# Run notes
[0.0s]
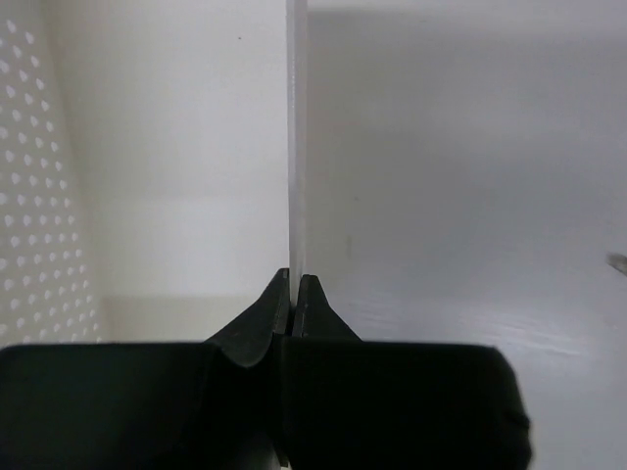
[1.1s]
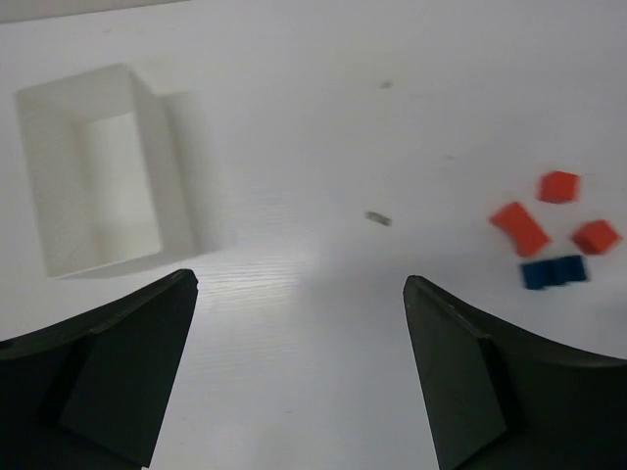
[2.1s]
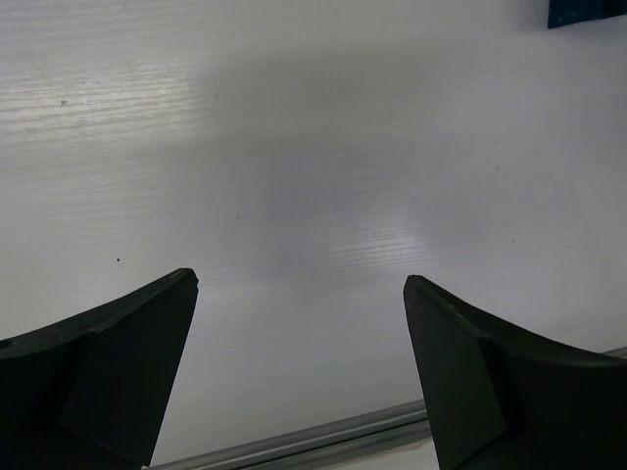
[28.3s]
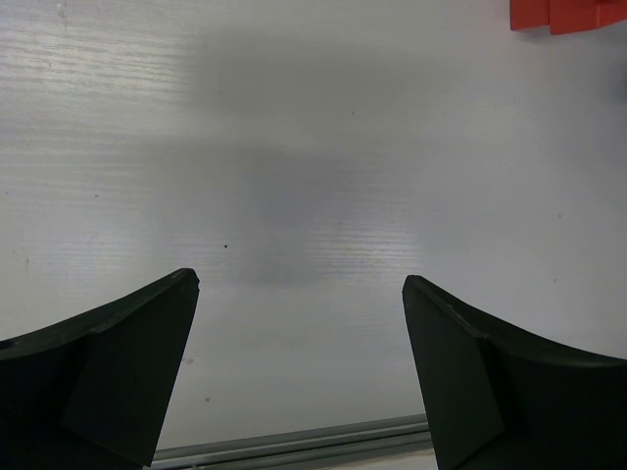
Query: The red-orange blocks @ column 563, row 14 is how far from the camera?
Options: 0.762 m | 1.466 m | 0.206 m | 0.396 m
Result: 0.206 m
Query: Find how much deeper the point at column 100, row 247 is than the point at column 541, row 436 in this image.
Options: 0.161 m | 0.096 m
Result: 0.161 m
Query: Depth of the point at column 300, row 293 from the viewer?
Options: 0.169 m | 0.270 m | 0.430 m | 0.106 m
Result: 0.270 m
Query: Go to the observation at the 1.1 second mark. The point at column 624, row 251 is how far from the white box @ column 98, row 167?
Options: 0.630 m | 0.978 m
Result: 0.630 m
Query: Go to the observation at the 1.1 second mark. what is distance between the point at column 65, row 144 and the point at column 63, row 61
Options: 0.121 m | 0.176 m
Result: 0.121 m
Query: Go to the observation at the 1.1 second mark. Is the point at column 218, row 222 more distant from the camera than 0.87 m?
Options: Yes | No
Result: No
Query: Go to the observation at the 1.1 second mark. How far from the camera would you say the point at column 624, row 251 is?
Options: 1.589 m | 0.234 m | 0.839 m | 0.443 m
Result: 0.443 m
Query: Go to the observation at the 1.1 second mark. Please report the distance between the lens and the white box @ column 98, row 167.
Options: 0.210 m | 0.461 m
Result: 0.461 m
